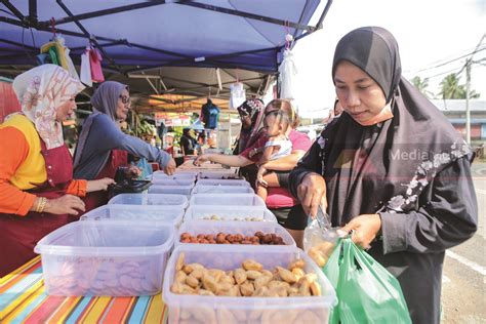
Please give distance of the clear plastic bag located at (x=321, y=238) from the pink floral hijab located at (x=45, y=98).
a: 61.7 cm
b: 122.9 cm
b
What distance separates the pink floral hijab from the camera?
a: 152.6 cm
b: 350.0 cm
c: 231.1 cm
a
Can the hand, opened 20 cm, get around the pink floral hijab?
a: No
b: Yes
a
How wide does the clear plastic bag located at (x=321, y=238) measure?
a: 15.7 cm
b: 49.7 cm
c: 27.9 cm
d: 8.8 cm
a
